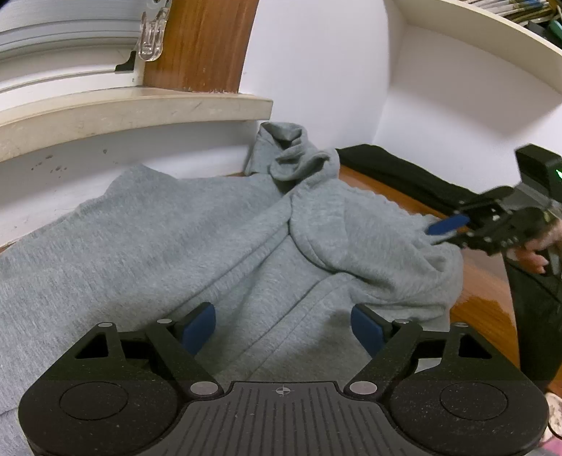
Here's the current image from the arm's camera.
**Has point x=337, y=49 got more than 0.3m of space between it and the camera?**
Yes

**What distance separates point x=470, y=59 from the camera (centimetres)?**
About 50.9cm

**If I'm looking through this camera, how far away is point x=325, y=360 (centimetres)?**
About 13.1cm

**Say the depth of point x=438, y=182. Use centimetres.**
About 59.0cm

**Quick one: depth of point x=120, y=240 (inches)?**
About 6.9in

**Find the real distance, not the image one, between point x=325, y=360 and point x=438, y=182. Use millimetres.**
About 619mm

